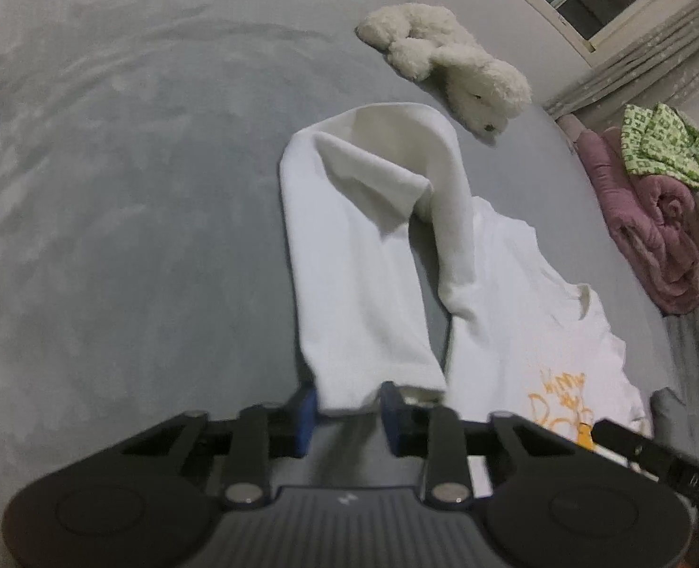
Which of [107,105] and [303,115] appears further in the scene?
[303,115]

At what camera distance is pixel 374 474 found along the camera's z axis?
150 mm

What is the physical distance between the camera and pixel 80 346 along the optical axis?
0.358ft

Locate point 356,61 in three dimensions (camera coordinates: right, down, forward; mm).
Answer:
(9, -264, 360)

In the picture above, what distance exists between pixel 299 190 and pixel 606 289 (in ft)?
1.905

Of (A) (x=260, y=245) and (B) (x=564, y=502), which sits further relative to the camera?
(A) (x=260, y=245)

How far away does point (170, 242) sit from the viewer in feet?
0.493

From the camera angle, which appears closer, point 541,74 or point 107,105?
point 107,105

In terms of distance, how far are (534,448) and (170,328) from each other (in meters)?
0.138

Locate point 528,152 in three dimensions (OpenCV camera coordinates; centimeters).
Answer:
(34.6, -26.0, 59.2)

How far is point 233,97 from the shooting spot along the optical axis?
219 mm

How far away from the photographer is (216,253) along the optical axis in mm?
161

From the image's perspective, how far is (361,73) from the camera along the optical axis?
1.142 ft

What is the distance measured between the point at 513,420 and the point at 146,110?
0.243 metres

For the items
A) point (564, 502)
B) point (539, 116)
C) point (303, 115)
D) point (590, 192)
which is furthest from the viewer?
point (539, 116)

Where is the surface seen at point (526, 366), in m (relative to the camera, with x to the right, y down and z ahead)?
(0.141, 0.064, 0.252)

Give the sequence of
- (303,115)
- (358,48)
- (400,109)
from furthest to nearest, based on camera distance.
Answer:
1. (358,48)
2. (303,115)
3. (400,109)

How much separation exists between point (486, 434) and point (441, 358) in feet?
0.401

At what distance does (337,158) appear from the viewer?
0.216 metres

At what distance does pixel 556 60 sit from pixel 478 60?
2.064 m

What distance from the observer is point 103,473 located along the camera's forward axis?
0.053 m

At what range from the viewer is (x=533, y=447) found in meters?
0.076

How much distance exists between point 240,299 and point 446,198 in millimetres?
148
